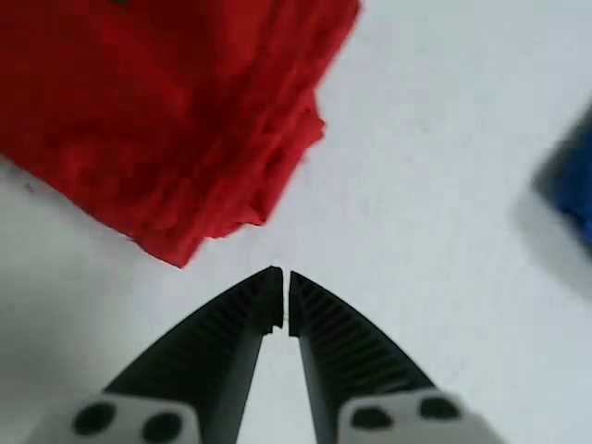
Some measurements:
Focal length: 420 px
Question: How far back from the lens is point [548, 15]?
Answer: Approx. 20.8 centimetres.

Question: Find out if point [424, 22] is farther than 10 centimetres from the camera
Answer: Yes.

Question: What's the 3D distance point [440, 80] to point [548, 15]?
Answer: Approx. 6.5 centimetres.

